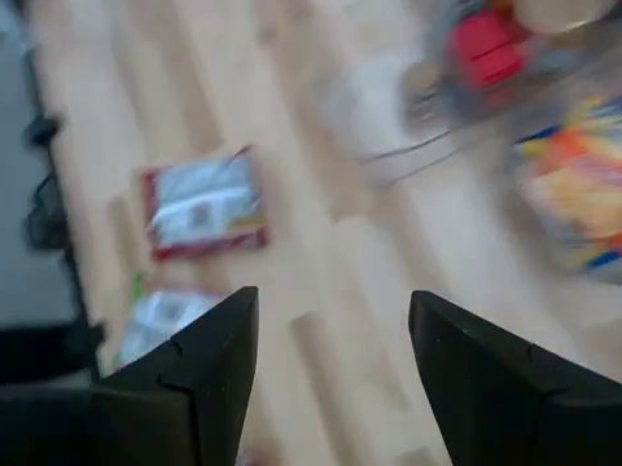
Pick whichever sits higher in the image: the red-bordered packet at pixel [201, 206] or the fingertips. The red-bordered packet at pixel [201, 206].
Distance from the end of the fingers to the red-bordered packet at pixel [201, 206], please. 37.2 cm.
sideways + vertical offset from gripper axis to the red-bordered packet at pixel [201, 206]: 11.6 cm to the left / 7.6 cm down.
